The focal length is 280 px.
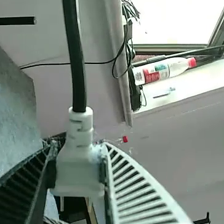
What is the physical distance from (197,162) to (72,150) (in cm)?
164.7

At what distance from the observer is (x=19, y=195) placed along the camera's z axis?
95 mm

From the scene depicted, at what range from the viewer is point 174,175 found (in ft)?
5.541

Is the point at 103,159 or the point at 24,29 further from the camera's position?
the point at 24,29

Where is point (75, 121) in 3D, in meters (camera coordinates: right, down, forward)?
(-0.016, 0.004, 0.122)

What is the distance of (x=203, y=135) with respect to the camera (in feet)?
5.001

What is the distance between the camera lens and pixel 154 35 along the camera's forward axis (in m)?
0.968

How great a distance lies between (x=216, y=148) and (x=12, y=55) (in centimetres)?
136.2

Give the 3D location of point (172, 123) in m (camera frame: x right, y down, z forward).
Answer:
(0.273, 0.052, 1.308)

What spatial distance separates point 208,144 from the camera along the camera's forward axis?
160.6 centimetres

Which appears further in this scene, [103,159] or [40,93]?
[40,93]

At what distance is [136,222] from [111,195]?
0.048ft

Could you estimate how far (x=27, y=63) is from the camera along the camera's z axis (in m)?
0.628

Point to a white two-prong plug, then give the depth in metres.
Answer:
(79, 168), 0.125 metres

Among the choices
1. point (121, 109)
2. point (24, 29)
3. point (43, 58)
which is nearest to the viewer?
point (24, 29)

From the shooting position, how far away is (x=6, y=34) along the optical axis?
0.526m

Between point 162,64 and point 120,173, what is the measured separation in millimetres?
769

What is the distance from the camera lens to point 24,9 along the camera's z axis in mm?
482
